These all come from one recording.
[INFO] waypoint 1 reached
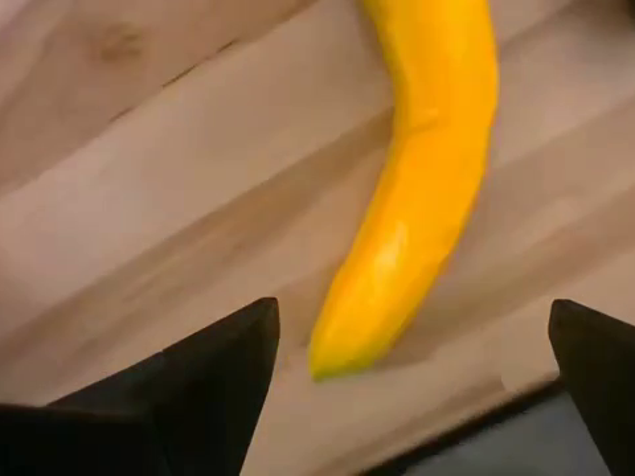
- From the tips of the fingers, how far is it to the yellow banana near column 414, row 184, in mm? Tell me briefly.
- The yellow banana near column 414, row 184 is 48 mm away.
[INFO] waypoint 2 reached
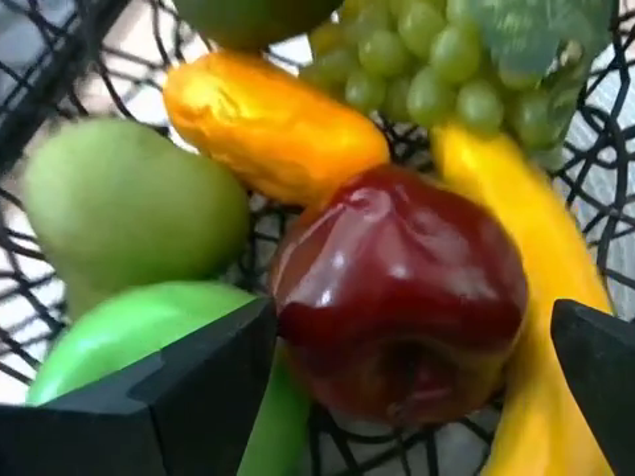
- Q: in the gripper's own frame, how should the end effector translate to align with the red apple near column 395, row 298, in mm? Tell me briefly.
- Correction is 6 mm to the left and 10 mm up.
